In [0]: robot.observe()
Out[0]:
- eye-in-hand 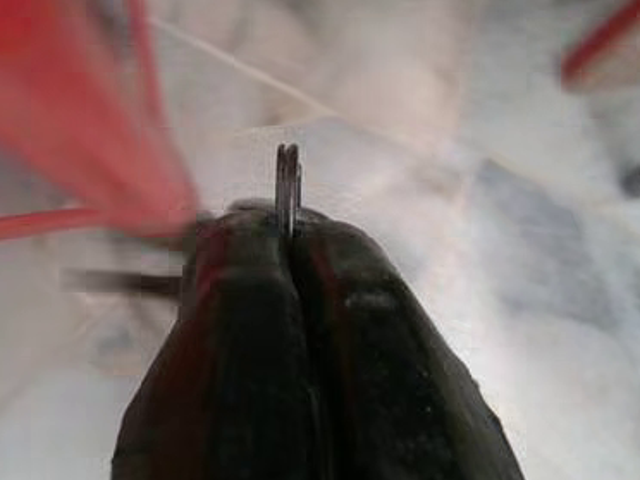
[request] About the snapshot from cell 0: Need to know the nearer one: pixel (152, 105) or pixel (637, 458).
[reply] pixel (152, 105)
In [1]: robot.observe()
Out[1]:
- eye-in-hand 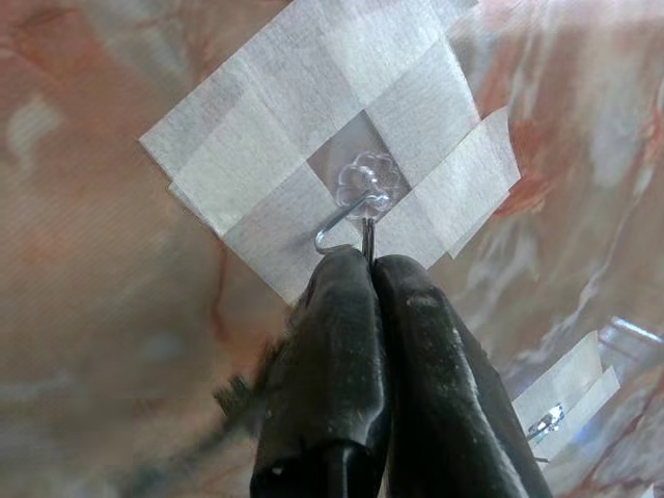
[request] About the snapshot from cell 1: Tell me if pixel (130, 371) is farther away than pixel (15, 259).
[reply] yes
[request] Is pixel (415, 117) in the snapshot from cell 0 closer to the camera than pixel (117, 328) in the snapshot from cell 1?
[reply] no
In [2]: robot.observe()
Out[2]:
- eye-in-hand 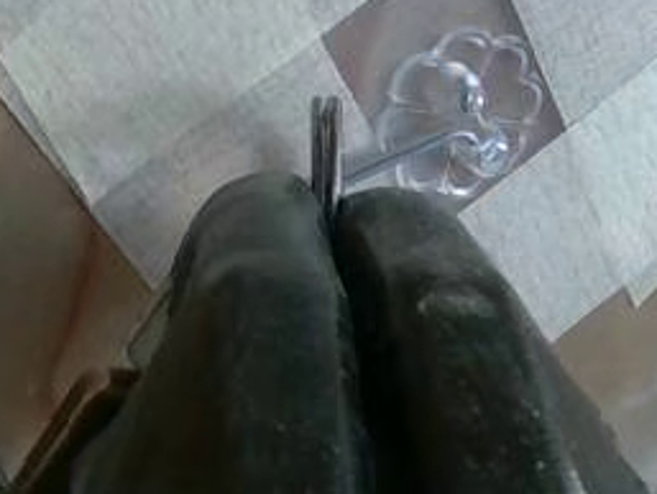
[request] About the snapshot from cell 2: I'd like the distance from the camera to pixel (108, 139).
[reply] 117 millimetres
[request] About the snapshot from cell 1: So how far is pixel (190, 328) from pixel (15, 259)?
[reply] 49 millimetres
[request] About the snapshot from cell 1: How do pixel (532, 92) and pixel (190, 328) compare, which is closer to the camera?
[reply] pixel (190, 328)
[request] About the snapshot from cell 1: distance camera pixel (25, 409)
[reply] 118 millimetres
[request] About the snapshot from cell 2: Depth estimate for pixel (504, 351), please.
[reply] 67 millimetres
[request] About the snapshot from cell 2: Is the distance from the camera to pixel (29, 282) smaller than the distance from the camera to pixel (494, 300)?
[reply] no
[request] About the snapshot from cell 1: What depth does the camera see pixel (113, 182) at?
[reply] 105 millimetres
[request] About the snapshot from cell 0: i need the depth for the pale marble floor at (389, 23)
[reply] 701 millimetres
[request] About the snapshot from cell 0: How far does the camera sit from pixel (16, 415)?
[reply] 617 millimetres
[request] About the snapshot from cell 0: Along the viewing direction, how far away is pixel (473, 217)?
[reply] 693 millimetres
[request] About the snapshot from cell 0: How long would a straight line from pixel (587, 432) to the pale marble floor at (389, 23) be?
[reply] 439 millimetres
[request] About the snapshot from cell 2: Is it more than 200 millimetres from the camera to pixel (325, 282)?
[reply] no
